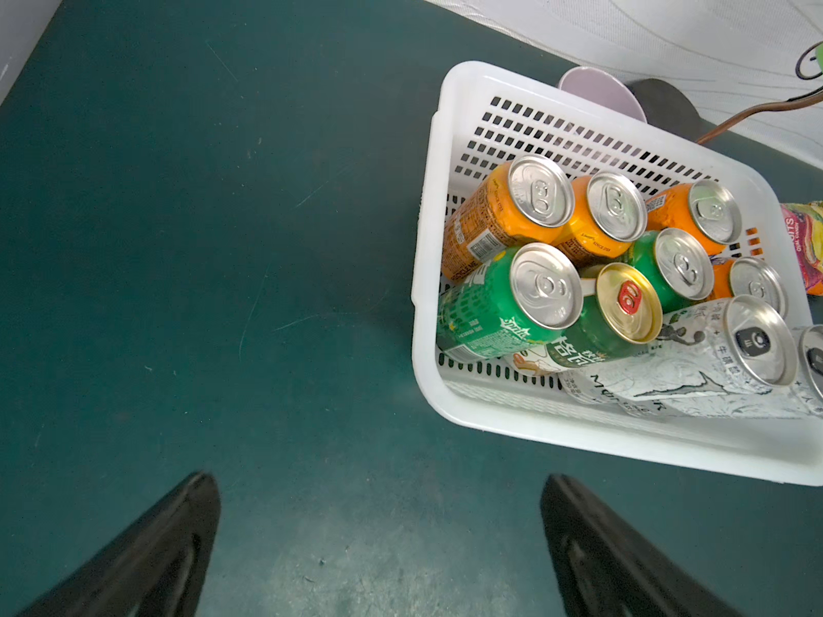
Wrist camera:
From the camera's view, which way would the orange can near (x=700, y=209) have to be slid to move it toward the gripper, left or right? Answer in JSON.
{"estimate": "left"}
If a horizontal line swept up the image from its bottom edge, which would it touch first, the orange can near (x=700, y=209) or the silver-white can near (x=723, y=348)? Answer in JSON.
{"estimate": "the silver-white can"}
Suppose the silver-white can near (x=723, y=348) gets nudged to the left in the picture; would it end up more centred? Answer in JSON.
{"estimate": "yes"}
